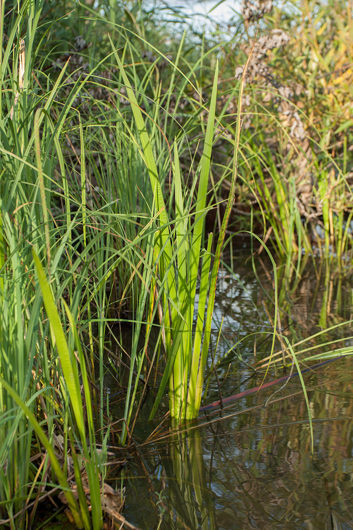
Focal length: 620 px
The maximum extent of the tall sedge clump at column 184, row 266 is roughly 2.4 ft.
